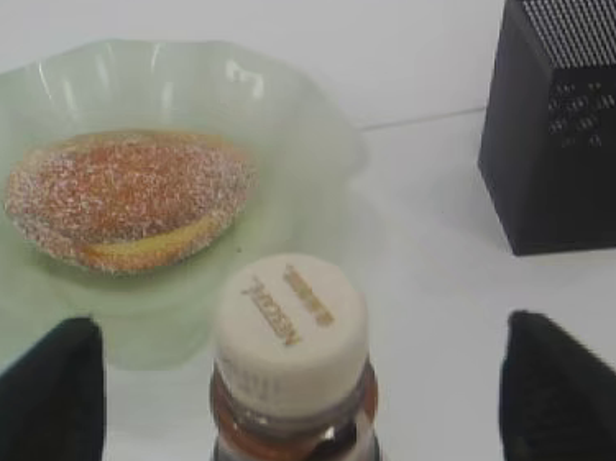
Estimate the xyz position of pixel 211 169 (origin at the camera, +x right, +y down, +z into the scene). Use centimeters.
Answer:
(-4.4, -2.8, 36.4)

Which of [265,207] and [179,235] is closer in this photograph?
[179,235]

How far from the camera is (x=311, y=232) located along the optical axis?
0.401 metres

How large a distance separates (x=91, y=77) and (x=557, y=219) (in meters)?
0.252

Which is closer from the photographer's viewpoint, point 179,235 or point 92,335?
point 92,335

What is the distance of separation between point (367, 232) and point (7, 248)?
0.176 metres

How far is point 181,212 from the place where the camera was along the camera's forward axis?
36.1 centimetres

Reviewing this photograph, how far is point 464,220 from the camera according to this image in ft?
1.352

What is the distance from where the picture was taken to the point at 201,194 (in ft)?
1.188

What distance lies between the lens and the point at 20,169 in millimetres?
365

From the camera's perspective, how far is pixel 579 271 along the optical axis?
1.271ft

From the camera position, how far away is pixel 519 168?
37.3cm

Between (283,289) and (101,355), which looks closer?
(101,355)

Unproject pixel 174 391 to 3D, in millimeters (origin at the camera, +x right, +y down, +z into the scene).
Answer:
(-56, 67, 345)

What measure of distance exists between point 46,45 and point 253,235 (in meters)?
0.229

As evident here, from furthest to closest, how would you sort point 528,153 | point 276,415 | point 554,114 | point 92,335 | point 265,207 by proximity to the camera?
point 265,207
point 528,153
point 554,114
point 276,415
point 92,335

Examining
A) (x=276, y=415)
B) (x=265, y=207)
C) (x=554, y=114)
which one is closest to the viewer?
(x=276, y=415)

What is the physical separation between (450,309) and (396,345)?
3.3 cm

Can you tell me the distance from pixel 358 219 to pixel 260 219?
0.050 m

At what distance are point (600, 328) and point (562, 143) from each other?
84 mm

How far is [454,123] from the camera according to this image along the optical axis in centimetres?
46.5

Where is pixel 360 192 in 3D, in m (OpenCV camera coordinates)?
(0.028, -0.020, 0.427)

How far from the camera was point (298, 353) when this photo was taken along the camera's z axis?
16.0cm
